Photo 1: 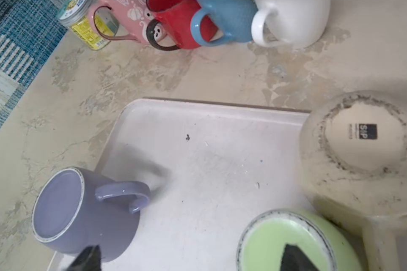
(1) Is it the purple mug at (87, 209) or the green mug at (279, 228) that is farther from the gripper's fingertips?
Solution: the purple mug
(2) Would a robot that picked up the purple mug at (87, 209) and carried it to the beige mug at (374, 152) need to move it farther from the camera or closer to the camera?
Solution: closer
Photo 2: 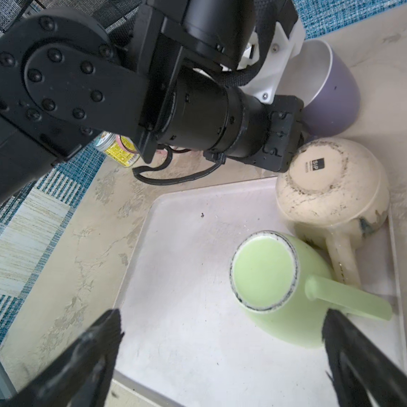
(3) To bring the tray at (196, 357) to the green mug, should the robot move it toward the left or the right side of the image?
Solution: right
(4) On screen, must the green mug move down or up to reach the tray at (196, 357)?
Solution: down
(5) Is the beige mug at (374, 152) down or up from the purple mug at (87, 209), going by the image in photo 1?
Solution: up
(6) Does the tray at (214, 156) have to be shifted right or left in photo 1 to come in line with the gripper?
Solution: left
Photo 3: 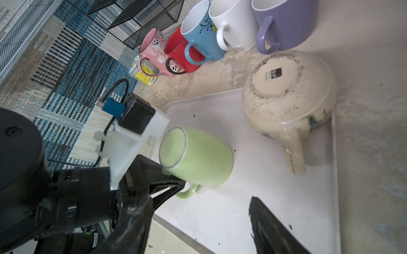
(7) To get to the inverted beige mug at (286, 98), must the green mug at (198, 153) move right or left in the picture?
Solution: right
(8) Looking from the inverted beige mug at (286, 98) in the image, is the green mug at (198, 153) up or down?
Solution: down
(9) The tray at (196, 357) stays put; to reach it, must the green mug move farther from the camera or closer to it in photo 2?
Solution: farther
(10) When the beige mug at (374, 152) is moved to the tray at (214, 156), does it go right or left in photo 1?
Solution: left
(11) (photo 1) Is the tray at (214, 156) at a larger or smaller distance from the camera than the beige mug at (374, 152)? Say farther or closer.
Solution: farther
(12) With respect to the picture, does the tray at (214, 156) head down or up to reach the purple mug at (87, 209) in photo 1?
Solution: down
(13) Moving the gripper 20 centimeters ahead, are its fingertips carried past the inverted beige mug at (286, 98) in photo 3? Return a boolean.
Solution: true
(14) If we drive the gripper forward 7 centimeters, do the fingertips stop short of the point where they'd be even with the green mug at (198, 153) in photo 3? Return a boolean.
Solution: true
